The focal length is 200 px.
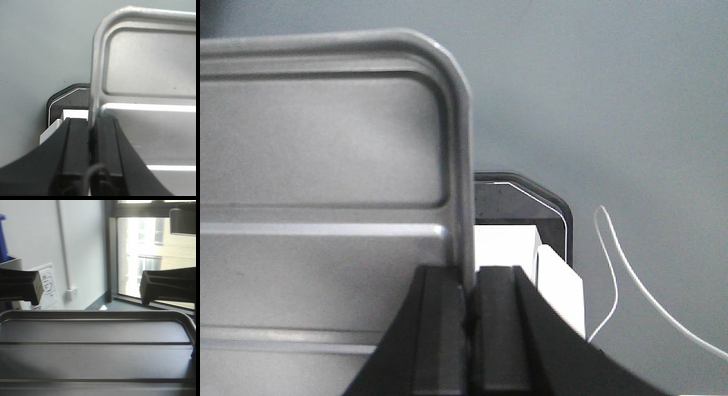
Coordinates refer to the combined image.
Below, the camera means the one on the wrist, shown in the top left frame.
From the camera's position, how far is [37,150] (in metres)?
0.085

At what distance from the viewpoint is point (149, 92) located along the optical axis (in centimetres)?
12.9

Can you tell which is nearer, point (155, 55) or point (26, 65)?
point (155, 55)

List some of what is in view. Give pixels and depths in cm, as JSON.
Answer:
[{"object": "dark rounded block", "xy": [69, 98], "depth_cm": 92.0}]

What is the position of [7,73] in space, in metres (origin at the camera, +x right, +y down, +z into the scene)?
(-0.384, -0.103, 0.844)

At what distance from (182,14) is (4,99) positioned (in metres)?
0.880

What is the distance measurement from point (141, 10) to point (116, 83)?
0.047 meters

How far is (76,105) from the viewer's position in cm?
92.9

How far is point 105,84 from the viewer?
12.4 centimetres

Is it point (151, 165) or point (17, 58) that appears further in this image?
point (17, 58)

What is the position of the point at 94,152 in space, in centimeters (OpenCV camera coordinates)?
(-0.2, 2.8, 10.7)

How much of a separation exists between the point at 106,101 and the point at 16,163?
6.6cm

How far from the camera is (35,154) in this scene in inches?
3.24

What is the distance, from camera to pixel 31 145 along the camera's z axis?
3.424 ft

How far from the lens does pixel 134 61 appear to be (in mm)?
123

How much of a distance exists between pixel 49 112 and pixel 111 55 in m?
0.809

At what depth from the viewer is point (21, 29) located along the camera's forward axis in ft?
2.728

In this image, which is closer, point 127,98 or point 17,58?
point 127,98
